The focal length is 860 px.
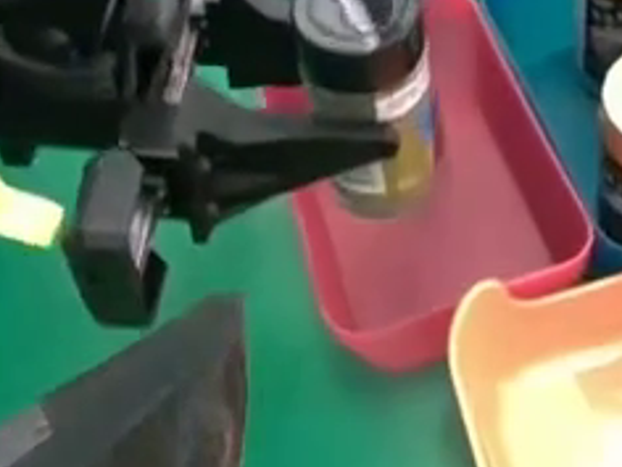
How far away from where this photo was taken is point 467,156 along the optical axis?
485 millimetres

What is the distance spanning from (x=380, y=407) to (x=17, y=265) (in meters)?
0.23

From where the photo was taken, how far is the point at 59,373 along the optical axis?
18.83 inches

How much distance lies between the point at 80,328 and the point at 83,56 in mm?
234

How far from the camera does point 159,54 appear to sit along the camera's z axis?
11.61 inches

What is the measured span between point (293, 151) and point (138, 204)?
0.197 feet

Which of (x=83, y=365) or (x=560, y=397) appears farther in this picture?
(x=83, y=365)

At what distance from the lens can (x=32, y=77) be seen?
289 mm

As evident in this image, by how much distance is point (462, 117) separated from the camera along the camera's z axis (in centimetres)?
49.9

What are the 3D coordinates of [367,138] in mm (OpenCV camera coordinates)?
(20, -33, 295)

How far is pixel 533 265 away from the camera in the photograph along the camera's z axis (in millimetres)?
440

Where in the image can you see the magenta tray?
(446, 196)

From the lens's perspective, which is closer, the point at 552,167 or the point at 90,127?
the point at 90,127

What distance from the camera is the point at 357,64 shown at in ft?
0.91

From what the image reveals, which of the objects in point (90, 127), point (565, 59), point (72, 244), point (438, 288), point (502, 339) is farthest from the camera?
point (565, 59)

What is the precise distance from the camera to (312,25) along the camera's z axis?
0.28m

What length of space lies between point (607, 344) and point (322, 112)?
0.20m

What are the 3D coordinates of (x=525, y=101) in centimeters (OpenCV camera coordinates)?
(10.7, -6.5, 41.5)
